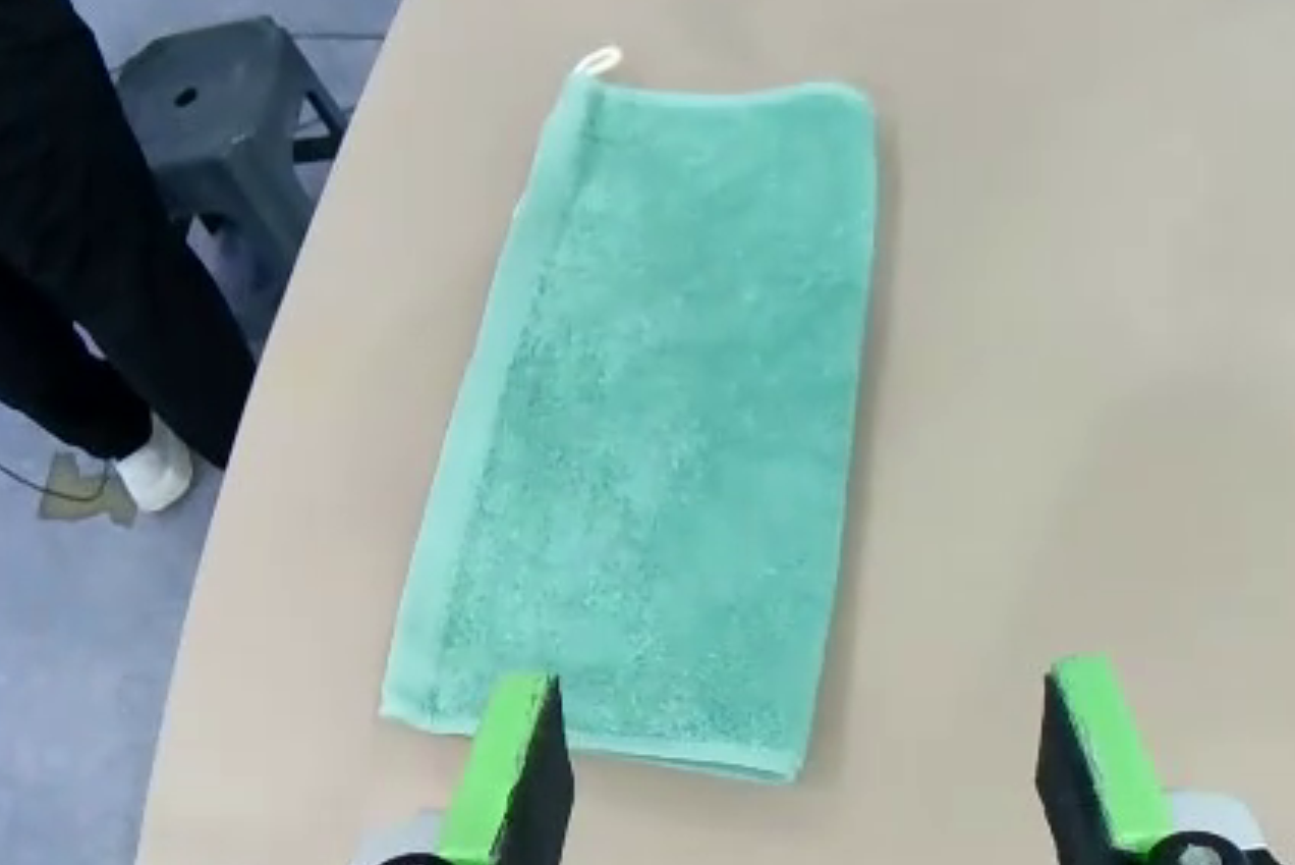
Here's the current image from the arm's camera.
Does the green towel near (x=639, y=487) surpass 9 centimeters in width? Write 1 for yes and 0 for no.
1
I need to know which of the stool and the green towel near (x=639, y=487) is farther from the camera.
the stool
How far apart are the stool near (x=212, y=96) and the green towel near (x=639, y=487) in real space, point to point? Measure in cm.
112.6 centimeters
